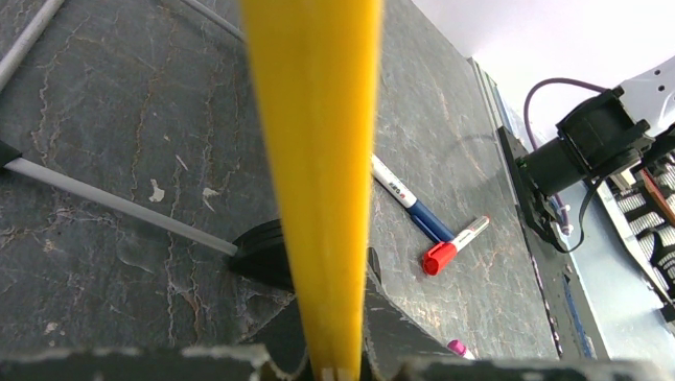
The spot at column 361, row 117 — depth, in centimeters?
Maybe 4 cm.

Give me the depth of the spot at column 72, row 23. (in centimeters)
I'd estimate 20 cm.

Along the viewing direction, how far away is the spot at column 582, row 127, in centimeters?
About 53 cm.

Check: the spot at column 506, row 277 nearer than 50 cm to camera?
yes

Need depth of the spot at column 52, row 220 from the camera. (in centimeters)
Roughly 15 cm.

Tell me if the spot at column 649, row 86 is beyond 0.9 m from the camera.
no

